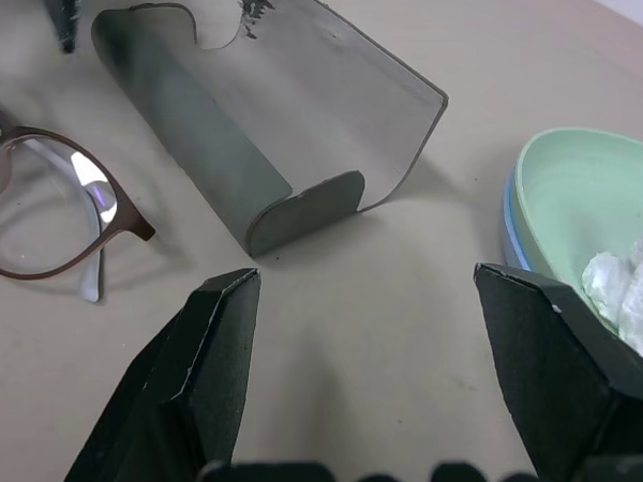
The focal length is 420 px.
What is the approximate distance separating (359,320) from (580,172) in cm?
16.2

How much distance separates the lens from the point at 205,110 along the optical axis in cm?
16.3

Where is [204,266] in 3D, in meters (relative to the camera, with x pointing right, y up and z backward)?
(-0.043, -0.009, -0.154)

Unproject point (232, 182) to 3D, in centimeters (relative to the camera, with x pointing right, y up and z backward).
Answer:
(-3.1, 2.1, -14.9)

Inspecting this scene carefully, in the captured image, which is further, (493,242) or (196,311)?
(493,242)

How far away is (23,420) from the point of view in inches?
4.38

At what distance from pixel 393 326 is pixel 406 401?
27 mm

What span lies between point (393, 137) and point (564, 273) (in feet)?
0.324

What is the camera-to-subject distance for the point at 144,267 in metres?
0.148

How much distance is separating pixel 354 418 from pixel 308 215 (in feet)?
0.239

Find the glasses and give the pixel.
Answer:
[46, 209]

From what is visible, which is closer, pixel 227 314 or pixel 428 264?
pixel 227 314

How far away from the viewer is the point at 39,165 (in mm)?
164

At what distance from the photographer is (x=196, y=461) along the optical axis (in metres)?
0.065

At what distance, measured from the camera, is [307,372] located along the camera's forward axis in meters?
0.138

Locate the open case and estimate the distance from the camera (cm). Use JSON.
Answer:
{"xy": [272, 130], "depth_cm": 21.2}

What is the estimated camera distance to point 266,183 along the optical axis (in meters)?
0.146

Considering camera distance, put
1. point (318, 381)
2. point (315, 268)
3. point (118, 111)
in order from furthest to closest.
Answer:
1. point (118, 111)
2. point (315, 268)
3. point (318, 381)

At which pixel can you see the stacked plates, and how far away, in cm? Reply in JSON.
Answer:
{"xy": [582, 194], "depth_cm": 23.0}

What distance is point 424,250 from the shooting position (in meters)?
0.187
